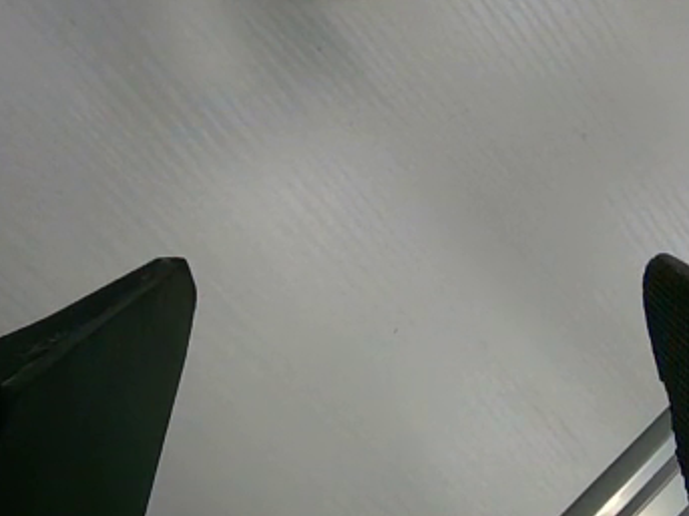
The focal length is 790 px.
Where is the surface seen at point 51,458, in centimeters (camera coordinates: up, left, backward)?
(-2.4, 3.5, -10.0)

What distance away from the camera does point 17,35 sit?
0.706ft

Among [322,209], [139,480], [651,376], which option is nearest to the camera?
[139,480]

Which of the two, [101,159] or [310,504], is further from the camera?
[310,504]

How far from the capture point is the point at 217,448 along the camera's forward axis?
0.913 feet

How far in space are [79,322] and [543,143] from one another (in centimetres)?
20.2

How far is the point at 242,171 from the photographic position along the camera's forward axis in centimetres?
24.7

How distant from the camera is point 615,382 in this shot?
0.324 m

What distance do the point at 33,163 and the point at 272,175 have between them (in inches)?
2.73

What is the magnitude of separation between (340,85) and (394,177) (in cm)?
3.7

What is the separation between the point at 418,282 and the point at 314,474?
0.262ft

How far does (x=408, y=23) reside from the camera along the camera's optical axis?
0.807 ft

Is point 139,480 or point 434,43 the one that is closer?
point 139,480

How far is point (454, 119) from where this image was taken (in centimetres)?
26.2

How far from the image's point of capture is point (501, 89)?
0.263m

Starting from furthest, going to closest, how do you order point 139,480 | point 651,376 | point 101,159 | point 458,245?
point 651,376
point 458,245
point 101,159
point 139,480

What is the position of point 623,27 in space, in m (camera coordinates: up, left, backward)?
(0.083, -0.101, -0.269)

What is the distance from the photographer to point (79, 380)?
0.106 m

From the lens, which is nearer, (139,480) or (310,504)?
(139,480)

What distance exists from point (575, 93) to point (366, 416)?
0.457 ft

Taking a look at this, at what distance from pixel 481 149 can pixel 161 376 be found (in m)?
0.163

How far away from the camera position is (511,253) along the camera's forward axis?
28.7cm

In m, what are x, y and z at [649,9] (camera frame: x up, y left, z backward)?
(0.090, -0.111, -0.270)
